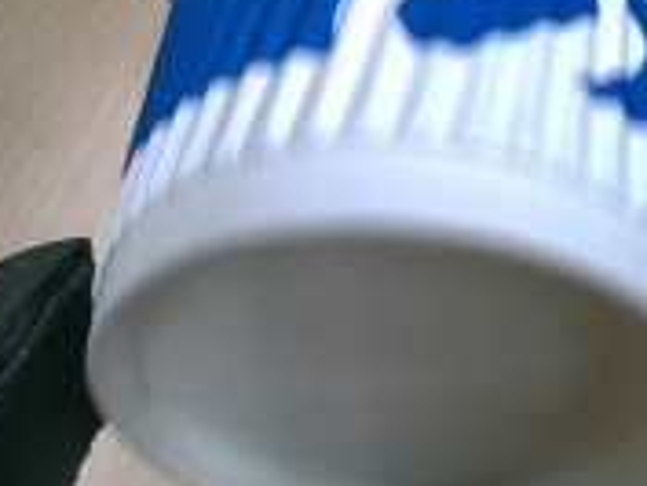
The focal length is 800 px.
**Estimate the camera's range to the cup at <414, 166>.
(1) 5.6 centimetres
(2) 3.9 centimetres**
(1) 5.6 centimetres

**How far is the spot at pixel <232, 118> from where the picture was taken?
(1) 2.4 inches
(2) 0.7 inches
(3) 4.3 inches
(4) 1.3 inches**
(1) 2.4 inches

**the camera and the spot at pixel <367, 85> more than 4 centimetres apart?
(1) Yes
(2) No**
(1) Yes

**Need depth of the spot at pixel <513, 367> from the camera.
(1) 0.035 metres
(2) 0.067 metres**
(2) 0.067 metres

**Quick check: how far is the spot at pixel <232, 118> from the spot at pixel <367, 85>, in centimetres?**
1.1 centimetres

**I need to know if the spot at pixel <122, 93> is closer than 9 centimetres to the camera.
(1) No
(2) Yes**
(1) No

